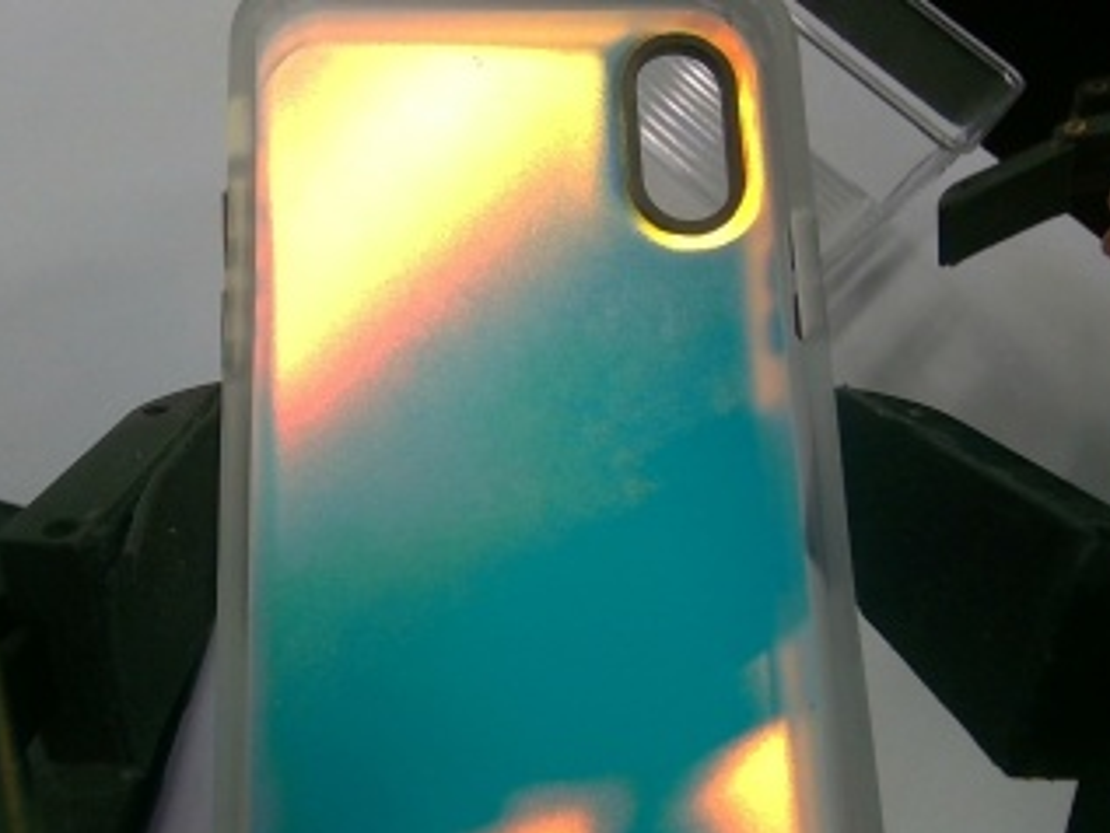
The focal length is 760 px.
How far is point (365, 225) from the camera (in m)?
0.083
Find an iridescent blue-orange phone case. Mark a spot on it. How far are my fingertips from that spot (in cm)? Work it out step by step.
Where the fingertips would meet: at (516, 433), depth ≈ 11.2 cm
Iridescent blue-orange phone case: at (530, 456), depth ≈ 8.1 cm
Forward = object depth - fingertip depth = 8.1 - 11.2 = -3.1 cm
Right of the fingertips ≈ -0.1 cm
Down from the fingertips ≈ 0.2 cm
Total distance = sqrt(forward^2 + right^2 + down^2) = sqrt((-3.1)^2 + (-0.1)^2 + 0.2^2) = 3.1 cm
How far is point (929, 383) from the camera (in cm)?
29.9
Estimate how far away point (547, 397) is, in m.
0.082
